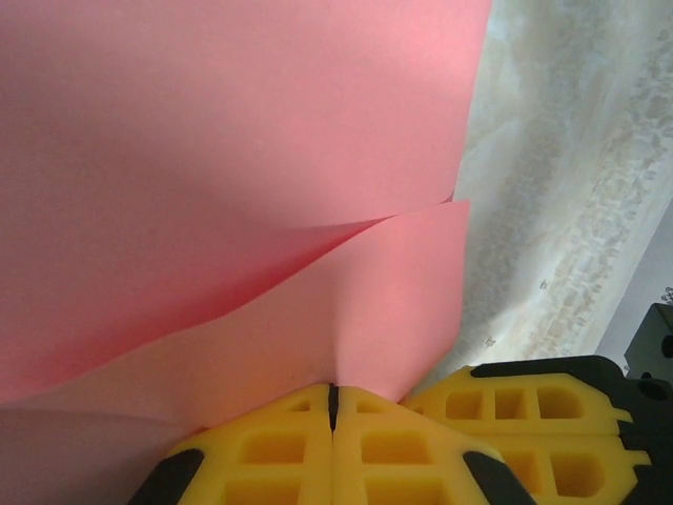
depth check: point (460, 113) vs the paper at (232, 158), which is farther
point (460, 113)
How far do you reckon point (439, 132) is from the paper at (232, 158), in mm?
50 mm
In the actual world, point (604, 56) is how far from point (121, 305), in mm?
165 mm
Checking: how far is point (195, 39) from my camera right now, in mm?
45 mm
